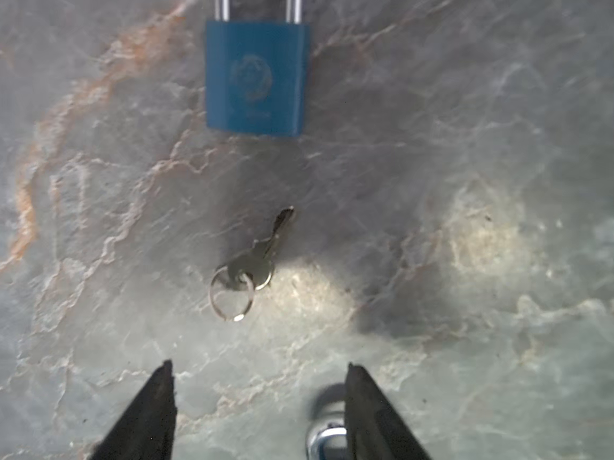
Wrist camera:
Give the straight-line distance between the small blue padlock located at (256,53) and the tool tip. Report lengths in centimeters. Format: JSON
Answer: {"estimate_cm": 7.9}
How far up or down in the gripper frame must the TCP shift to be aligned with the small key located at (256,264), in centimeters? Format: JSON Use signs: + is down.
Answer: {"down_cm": -1.5}
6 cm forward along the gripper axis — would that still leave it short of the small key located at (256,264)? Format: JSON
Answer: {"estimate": false}
